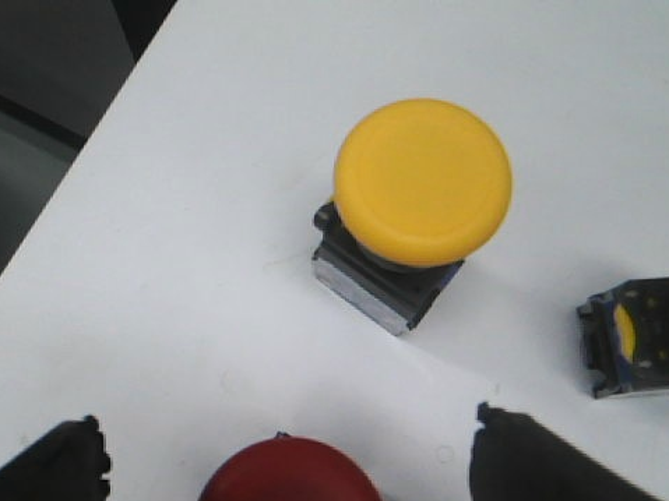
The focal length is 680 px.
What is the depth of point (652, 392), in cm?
19.2
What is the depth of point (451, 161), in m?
0.148
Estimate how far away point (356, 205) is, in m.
0.146
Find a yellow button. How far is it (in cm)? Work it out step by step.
Location: (422, 170)
Edges: (335, 183), (510, 183)
Span in pixels = 510 - 335 = 175 px
Actual span ≈ 3.7 cm
Depth = focal length * actual span / span in pixels = 680 * 3.7 / 175 = 14.4 cm
